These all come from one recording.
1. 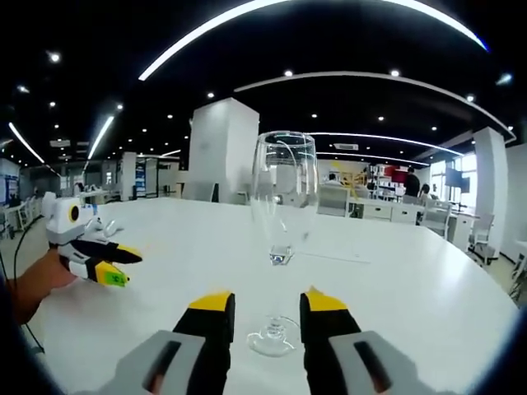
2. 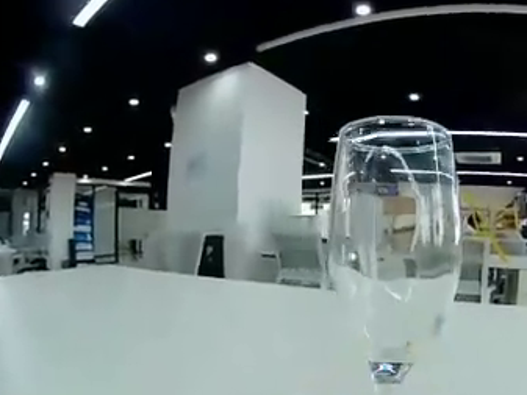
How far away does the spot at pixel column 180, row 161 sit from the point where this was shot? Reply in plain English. It's about 3.11 m away.
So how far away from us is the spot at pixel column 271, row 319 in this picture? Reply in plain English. I'd estimate 0.62 m.
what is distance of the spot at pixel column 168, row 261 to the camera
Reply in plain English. Approximately 1.66 m.
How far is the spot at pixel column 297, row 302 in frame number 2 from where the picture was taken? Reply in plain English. Close to 0.76 m.
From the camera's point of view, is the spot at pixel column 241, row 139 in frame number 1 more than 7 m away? No
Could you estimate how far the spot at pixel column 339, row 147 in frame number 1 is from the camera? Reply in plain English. It's roughly 4.77 m from the lens.
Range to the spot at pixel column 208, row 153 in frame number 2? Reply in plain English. Close to 2.95 m.
